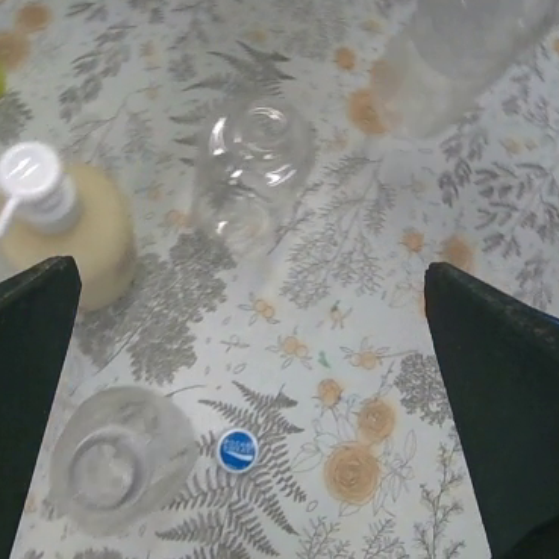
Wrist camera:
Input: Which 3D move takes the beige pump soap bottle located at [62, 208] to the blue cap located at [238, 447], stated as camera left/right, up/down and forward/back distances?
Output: 8.6 cm right, 16.3 cm down, 10.3 cm forward
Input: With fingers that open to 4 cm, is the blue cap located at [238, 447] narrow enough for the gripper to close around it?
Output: yep
